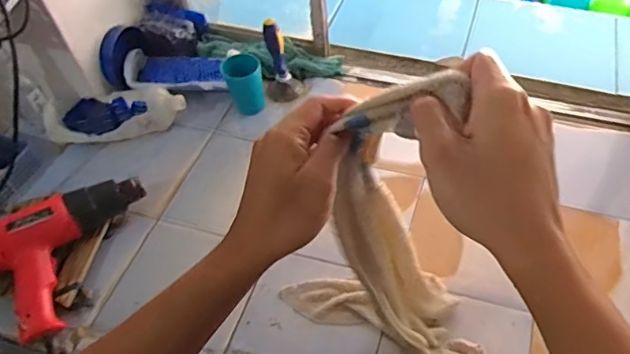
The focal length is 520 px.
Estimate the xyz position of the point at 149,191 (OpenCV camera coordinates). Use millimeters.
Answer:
(-275, 25, 900)

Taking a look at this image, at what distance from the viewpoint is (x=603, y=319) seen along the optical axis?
261 millimetres

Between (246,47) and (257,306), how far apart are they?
21.80 inches

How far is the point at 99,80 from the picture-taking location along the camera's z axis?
998 millimetres

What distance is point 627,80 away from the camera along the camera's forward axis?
3.112 feet

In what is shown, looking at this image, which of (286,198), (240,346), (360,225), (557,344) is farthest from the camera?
(240,346)

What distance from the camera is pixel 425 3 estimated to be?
3.822ft

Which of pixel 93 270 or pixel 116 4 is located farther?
pixel 116 4

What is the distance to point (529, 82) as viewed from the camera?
984 millimetres

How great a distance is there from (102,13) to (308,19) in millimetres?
369

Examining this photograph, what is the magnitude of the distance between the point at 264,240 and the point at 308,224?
1.27 inches

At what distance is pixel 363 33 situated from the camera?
1.20 metres

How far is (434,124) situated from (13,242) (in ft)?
2.21

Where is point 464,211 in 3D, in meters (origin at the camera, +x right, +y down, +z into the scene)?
(0.085, 0.020, 0.288)

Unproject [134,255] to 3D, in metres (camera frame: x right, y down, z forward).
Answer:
(-0.279, 0.122, 0.839)

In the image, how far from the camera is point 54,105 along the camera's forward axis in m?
0.98

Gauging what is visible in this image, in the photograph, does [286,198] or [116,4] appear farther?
[116,4]

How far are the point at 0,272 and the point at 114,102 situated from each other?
36.7 cm

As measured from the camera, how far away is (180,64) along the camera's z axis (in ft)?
3.48

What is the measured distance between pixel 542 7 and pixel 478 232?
1.01m

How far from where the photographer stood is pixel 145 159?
955 mm

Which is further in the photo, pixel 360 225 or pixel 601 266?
pixel 601 266

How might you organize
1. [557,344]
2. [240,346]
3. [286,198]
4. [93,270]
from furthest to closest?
[93,270], [240,346], [286,198], [557,344]
